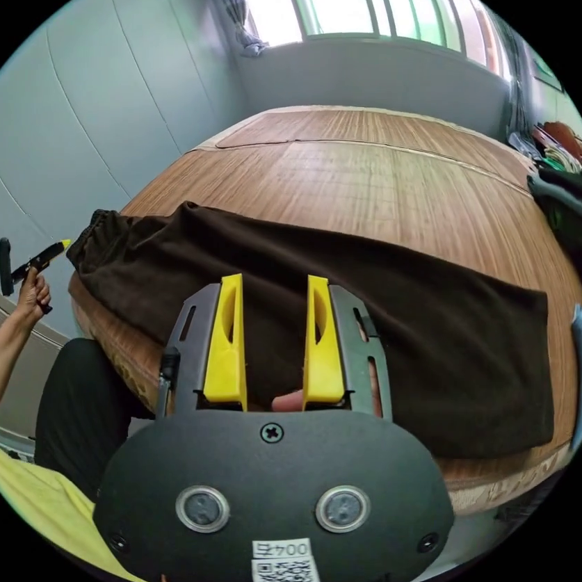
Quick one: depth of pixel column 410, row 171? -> Depth: 44.9 centimetres.
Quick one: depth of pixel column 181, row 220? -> Depth: 40.0 centimetres.
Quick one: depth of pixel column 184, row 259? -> Depth: 35.5 centimetres.
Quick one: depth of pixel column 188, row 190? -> Depth: 56.4 centimetres.
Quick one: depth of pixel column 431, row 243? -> Depth: 31.8 centimetres.
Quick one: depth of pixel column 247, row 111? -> Depth: 166.8 centimetres.
